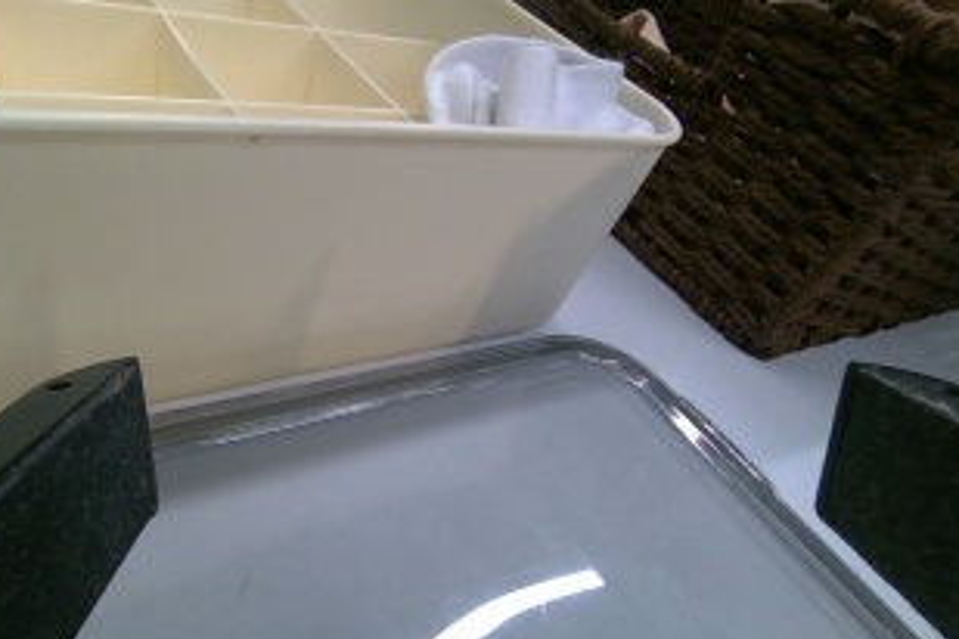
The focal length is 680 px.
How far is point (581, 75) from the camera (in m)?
0.205
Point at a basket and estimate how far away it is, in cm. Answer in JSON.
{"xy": [851, 209], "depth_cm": 22.9}
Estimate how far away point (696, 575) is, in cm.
17.6
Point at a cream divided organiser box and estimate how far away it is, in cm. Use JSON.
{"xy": [79, 181], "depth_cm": 11.2}
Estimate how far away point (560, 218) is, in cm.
18.9
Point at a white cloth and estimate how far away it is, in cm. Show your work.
Location: (504, 82)
Endpoints: (426, 79), (618, 87)
Span in the image = √((618 - 426)² + (87 - 79)²) = 192 px
Real span ≈ 6.0 cm
Distance = focal length · real span / span in the image = 680 · 6.0 / 192 = 21.2 cm
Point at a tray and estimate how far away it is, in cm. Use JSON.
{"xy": [467, 550], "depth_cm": 16.2}
